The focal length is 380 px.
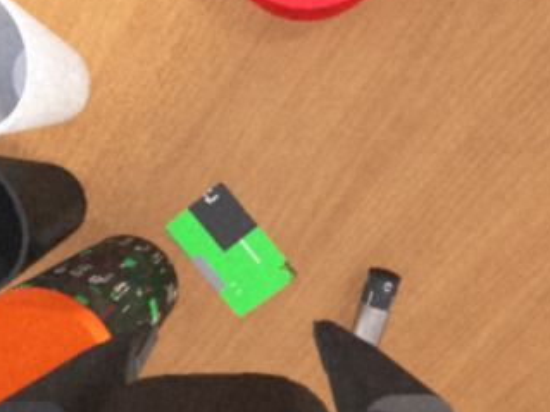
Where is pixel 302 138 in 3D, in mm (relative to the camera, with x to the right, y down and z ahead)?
(17, -44, 258)

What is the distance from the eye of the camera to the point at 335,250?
0.269 metres

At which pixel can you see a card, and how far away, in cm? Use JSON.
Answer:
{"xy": [230, 249], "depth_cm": 27.1}

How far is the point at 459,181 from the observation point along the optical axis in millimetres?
260

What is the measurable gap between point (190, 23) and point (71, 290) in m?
0.177

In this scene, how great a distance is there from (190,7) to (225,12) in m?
0.022

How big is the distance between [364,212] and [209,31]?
15.5 centimetres

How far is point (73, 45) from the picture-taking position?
25.2cm

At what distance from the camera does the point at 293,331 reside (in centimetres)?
28.0

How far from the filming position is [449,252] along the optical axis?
26.7cm

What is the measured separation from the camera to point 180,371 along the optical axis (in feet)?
0.947

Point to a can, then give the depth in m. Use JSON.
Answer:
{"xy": [69, 312], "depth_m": 0.164}

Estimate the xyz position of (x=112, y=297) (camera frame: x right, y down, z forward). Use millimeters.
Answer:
(-82, 46, 188)

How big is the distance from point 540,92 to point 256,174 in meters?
0.184

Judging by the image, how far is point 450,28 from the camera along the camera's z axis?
0.245 meters

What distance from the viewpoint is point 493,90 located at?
0.820 ft

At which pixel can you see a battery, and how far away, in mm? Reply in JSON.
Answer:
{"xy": [376, 304], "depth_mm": 253}
